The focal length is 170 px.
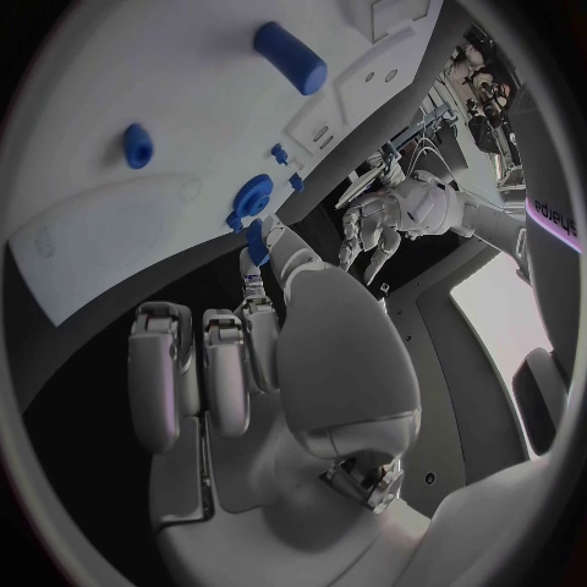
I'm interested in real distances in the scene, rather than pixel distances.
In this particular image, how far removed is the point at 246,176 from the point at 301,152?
9.1 cm

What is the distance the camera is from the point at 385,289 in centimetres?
310.3

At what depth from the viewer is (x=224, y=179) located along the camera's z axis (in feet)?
0.47

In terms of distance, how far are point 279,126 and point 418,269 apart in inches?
146.42

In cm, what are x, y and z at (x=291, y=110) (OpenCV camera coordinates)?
(0.3, -13.6, 11.8)

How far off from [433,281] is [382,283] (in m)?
1.06

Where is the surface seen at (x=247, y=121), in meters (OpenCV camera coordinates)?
(-0.031, -0.104, 0.098)

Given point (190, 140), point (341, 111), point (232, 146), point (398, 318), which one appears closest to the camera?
point (190, 140)

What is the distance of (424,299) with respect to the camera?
2.15m

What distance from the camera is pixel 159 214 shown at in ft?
0.36

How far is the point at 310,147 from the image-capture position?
0.19 meters

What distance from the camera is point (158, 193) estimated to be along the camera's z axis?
92 millimetres

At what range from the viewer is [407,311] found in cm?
232.3

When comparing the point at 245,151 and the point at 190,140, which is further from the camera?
the point at 245,151

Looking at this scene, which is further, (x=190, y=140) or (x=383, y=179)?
(x=383, y=179)

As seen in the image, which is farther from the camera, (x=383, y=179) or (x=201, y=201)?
(x=383, y=179)

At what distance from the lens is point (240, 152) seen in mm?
126

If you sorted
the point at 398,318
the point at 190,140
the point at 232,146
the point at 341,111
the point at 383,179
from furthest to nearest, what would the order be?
1. the point at 398,318
2. the point at 383,179
3. the point at 341,111
4. the point at 232,146
5. the point at 190,140

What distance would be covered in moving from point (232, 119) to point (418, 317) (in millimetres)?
2813

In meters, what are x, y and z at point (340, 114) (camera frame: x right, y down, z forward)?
(0.067, -0.184, 0.159)

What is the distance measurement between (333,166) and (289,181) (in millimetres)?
186

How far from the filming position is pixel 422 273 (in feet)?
8.80

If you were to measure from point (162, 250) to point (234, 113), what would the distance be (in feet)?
0.44
